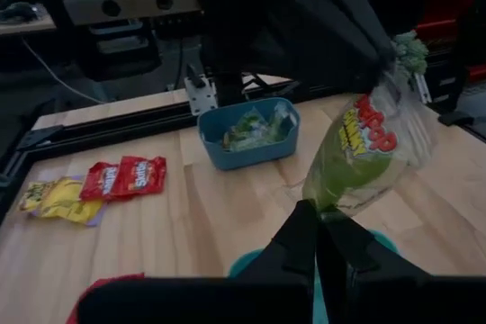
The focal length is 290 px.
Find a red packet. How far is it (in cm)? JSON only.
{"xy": [139, 180], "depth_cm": 42.9}
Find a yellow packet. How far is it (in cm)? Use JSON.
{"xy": [61, 205], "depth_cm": 37.9}
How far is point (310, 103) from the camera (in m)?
0.607
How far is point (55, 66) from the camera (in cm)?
214.3
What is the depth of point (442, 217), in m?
0.362
